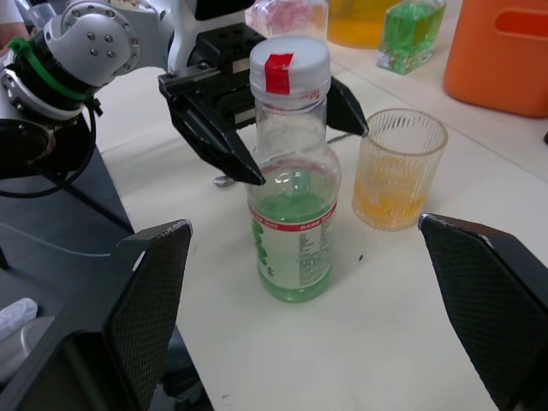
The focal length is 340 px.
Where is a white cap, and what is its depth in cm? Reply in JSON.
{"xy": [289, 68], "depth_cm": 14.9}
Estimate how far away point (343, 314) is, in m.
0.27
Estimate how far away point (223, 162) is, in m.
0.19
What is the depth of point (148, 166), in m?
0.40
